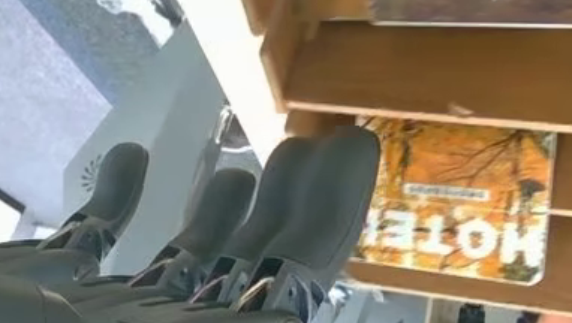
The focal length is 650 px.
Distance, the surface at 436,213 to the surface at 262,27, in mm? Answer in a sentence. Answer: A straight line from the surface at 436,213 to the surface at 262,27 would be 65 mm long.
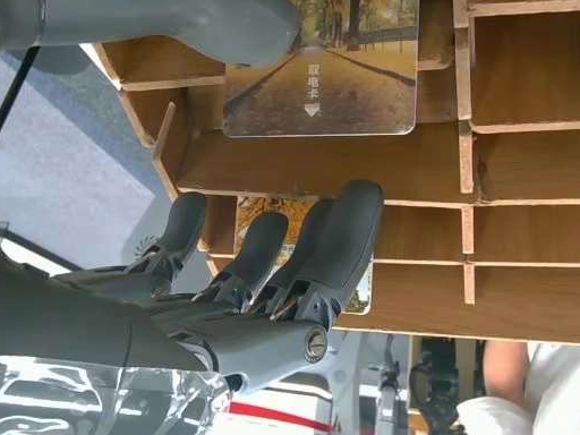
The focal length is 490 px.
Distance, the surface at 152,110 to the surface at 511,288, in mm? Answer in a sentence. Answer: A straight line from the surface at 152,110 to the surface at 511,288 would be 148 mm long.
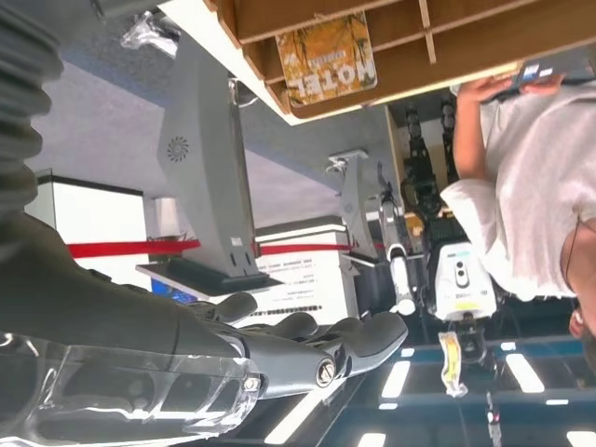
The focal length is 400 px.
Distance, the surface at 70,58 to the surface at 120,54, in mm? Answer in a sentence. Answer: A straight line from the surface at 70,58 to the surface at 120,54 would be 199 mm long.
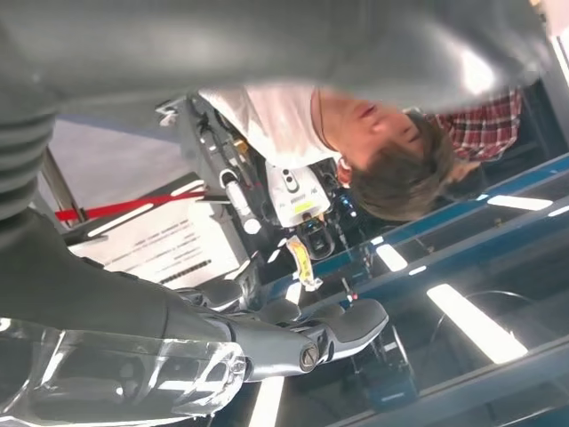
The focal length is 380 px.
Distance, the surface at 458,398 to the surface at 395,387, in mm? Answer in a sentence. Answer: A straight line from the surface at 458,398 to the surface at 395,387 would be 339 mm long.
